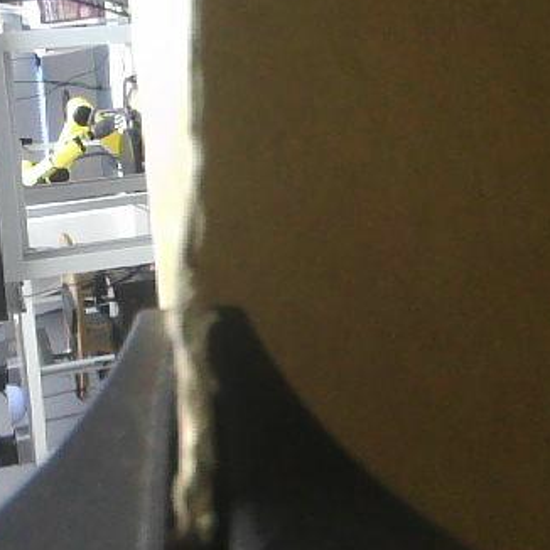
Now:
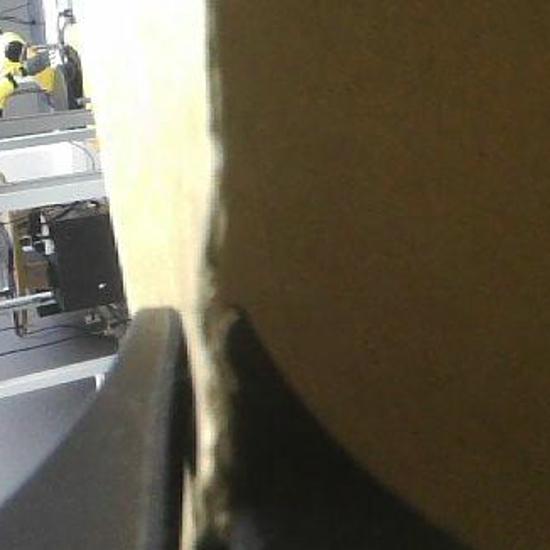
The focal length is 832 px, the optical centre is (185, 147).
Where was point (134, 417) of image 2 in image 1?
on the gripper
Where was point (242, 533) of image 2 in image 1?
on the gripper
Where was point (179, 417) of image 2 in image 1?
on the gripper
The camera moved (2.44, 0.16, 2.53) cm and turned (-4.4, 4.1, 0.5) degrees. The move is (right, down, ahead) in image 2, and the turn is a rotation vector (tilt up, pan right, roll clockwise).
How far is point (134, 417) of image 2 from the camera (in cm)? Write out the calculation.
Same point in image 1: it moves with the camera, so can't triangulate
Depth ~ 8.6 cm
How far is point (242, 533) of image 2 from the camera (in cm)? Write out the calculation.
Same point in image 1: it moves with the camera, so can't triangulate
Depth ~ 6.6 cm
